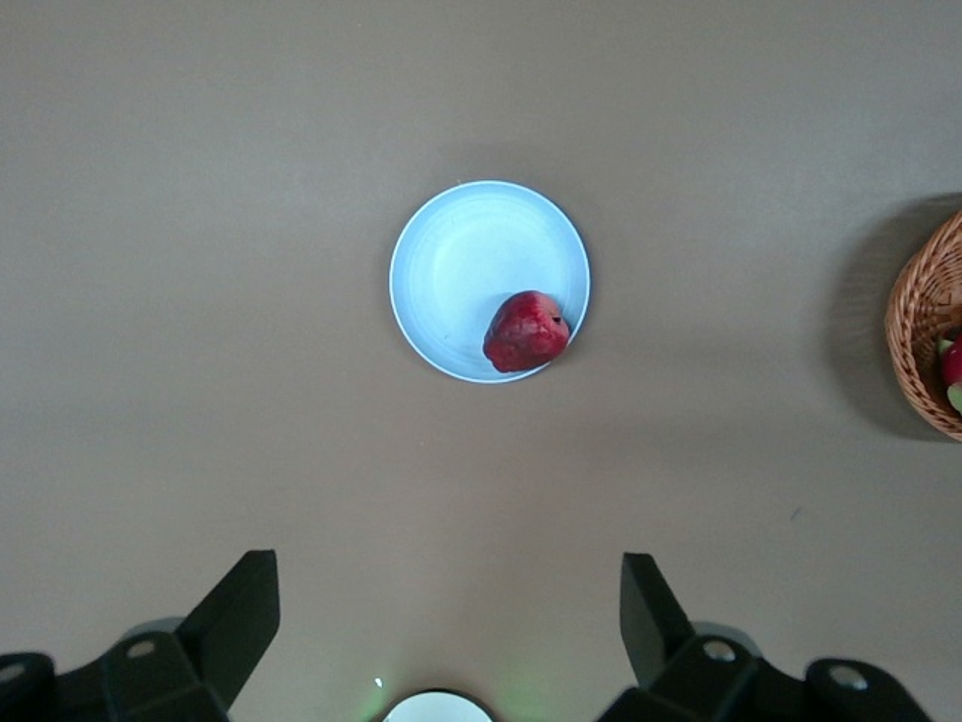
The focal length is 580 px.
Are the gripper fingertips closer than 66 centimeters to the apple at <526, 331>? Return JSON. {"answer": true}
